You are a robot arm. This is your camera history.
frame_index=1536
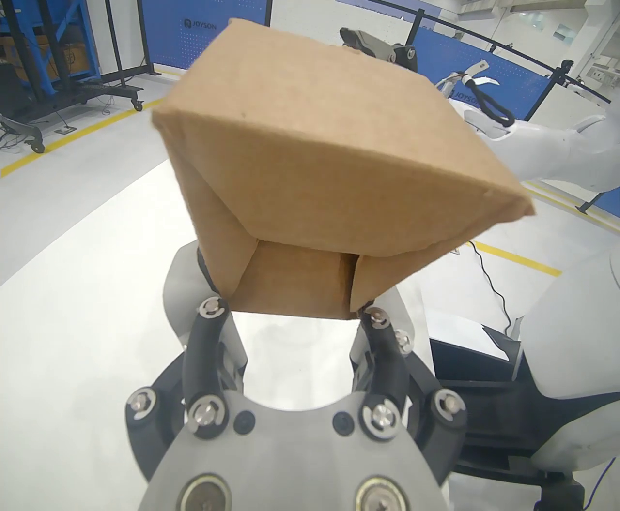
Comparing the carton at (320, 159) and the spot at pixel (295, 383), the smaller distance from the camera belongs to the carton at (320, 159).
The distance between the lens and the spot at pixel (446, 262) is 145 cm.
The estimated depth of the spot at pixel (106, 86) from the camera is 187 cm.
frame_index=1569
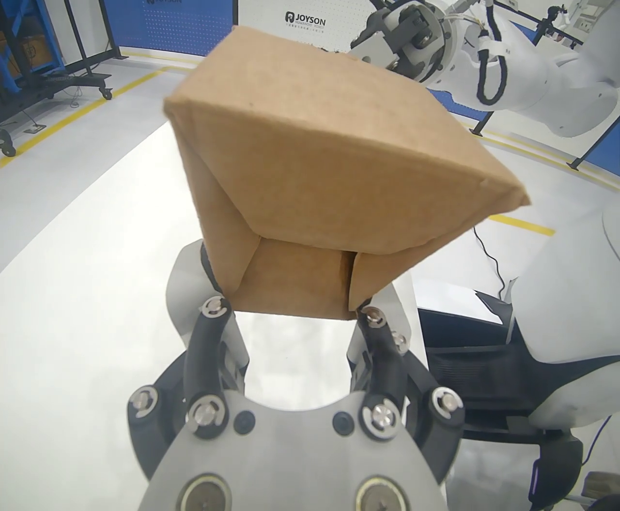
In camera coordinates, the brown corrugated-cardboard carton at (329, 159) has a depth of 5 cm.
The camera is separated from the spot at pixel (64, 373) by 23 cm.
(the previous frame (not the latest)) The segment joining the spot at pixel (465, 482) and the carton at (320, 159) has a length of 73 cm.
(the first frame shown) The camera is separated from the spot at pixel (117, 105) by 204 cm.
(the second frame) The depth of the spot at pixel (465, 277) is 125 cm.
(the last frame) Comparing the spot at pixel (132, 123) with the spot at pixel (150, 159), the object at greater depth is the spot at pixel (132, 123).
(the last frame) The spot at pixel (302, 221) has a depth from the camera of 7 cm.
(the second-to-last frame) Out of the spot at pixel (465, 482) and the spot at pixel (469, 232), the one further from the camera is the spot at pixel (465, 482).
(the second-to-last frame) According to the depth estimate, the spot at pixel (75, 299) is 28 cm from the camera.
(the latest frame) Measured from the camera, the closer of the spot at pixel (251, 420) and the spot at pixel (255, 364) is the spot at pixel (251, 420).
